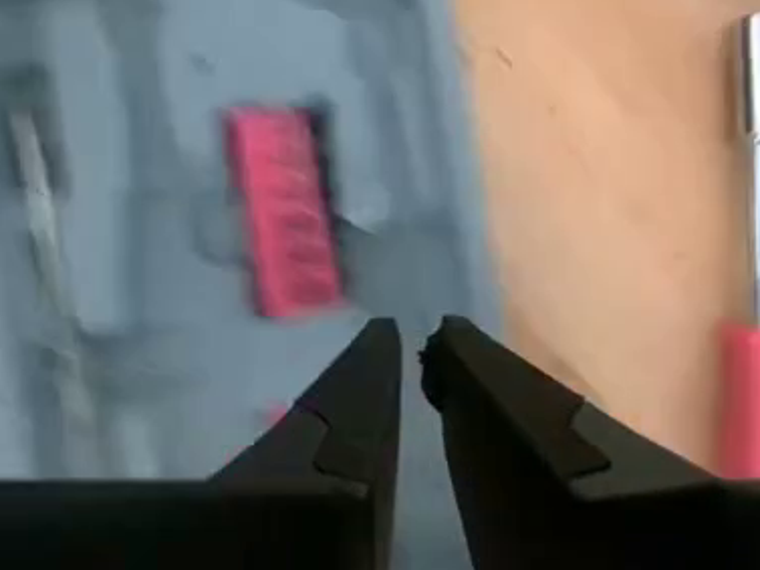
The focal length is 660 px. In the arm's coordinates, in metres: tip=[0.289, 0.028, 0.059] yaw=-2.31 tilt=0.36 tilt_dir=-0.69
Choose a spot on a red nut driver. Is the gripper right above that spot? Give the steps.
Red nut driver: pixel (754, 248)
Going straight down, the gripper lands at: (398, 301)
Offset right in the picture ≈ 0.095 m
Offset up in the picture ≈ 0.015 m
Picture right, in the arm's axes = (cos(yaw), sin(yaw)) = (cos(-2.31), sin(-2.31)) = (-0.674, -0.739)
Picture up, in the arm's axes = (-sin(yaw), cos(yaw)) = (0.739, -0.674)
Move = offset right · picture right + offset up · picture up = 0.095 · (-0.674, -0.739) + 0.015 · (0.739, -0.674) = (-0.053, -0.080) m
New position = tip + move = (0.289, 0.028) + (-0.053, -0.080) = (0.236, -0.052) m
Distance to move = √((-0.053)² + (-0.080)²) = 0.096 m
Lined up (within 0.02 m)? 0.096 ≥ 0.02, so no
